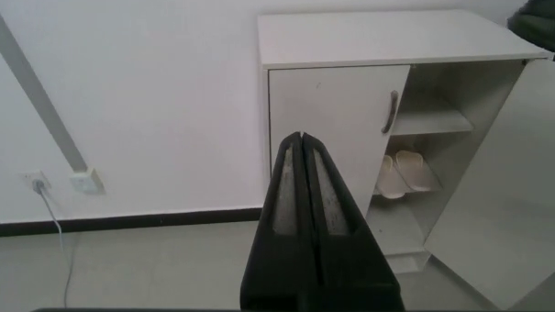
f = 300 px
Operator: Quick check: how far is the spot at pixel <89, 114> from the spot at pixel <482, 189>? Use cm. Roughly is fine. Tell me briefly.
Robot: The distance from the spot at pixel <89, 114> to the spot at pixel <482, 189> is 96cm.
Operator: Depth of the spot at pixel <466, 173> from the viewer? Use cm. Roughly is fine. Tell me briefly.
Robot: The camera is separated from the spot at pixel <466, 173> by 67cm.
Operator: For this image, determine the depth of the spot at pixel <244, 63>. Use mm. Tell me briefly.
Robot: The spot at pixel <244, 63> is at a depth of 714mm.
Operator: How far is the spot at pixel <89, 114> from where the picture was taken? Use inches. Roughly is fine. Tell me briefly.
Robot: From the viewpoint of this photo, the spot at pixel <89, 114> is 30in away.
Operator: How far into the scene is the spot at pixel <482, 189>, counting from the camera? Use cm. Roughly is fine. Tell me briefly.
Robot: In camera coordinates, the spot at pixel <482, 189> has a depth of 65cm.
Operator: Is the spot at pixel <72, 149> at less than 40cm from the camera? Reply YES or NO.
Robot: NO.
